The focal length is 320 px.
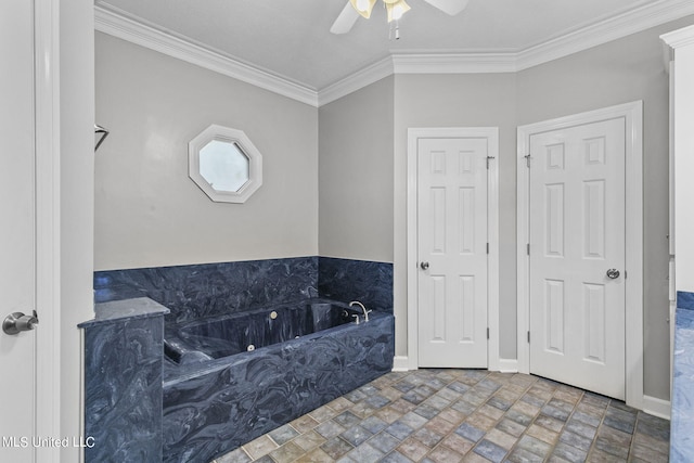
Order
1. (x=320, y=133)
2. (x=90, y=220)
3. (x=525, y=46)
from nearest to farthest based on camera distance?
1. (x=90, y=220)
2. (x=525, y=46)
3. (x=320, y=133)

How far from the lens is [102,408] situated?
4.49ft

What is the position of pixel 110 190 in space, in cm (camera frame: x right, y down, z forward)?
(-173, -30, 234)

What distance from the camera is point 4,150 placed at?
104 cm

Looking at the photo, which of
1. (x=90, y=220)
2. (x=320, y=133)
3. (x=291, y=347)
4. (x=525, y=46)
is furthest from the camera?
(x=320, y=133)

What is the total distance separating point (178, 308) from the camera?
262cm

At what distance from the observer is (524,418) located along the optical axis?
210cm

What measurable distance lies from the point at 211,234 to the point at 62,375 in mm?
1690

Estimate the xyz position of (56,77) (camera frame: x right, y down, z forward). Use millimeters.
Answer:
(-1074, -570, 1188)

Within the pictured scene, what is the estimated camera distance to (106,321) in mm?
1367

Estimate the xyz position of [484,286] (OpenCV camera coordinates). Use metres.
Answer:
(1.21, 0.49, 2.84)

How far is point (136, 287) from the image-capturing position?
7.95ft

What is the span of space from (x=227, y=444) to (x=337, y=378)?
85cm

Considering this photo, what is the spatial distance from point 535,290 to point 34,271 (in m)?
3.14

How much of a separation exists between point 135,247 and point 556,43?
12.0 ft

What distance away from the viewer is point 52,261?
3.87 ft

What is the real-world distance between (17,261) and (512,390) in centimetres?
296

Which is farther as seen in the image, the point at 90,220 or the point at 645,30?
the point at 645,30

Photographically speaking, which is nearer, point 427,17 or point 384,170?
point 427,17

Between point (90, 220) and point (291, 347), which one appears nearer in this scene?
point (90, 220)

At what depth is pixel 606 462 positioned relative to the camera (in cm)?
170

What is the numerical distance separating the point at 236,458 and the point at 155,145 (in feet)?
7.42

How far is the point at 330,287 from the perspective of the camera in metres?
3.50
